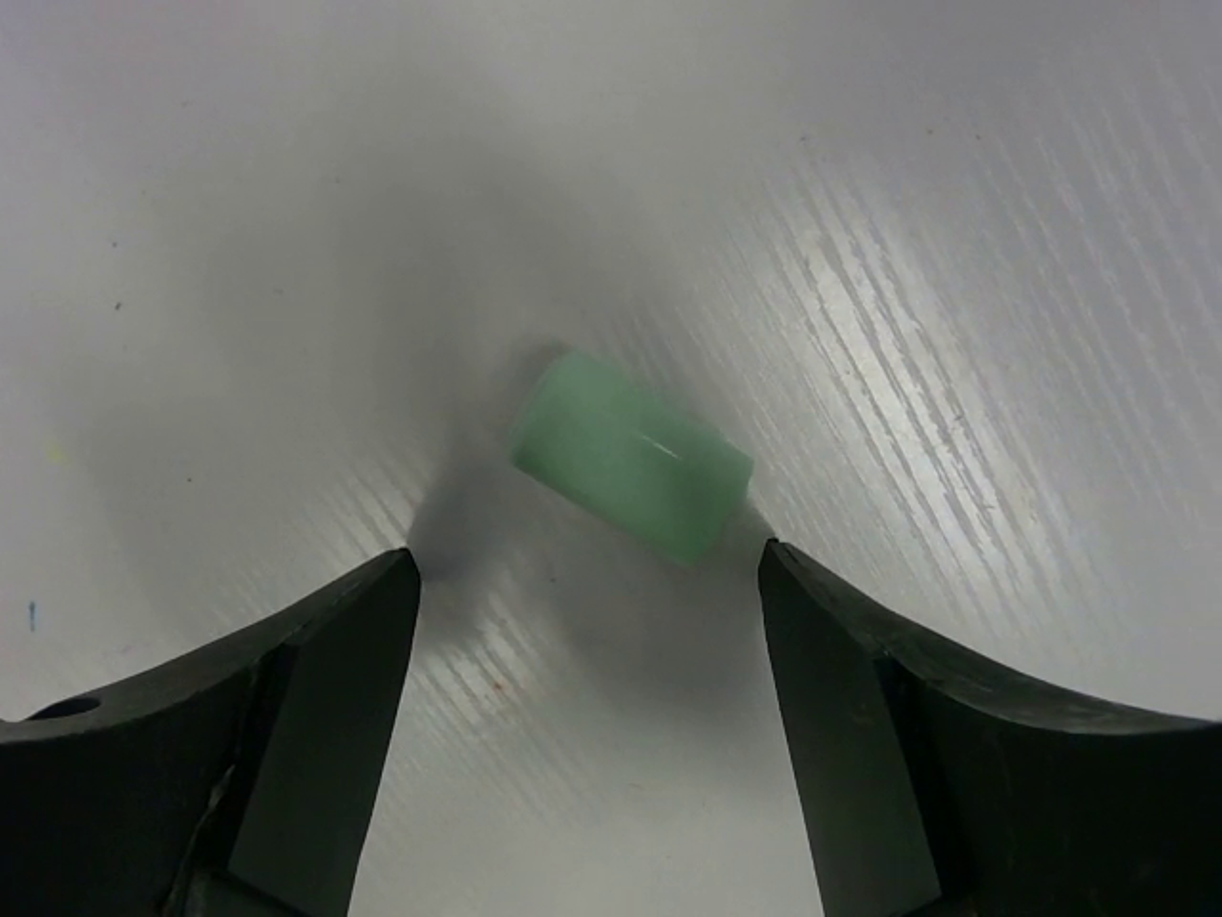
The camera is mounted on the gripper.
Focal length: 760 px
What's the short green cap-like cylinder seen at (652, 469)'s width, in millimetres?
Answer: About 23 millimetres
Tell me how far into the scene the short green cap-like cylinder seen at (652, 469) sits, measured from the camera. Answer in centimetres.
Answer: About 13.3 centimetres
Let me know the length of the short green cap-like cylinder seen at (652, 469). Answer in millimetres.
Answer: About 42 millimetres
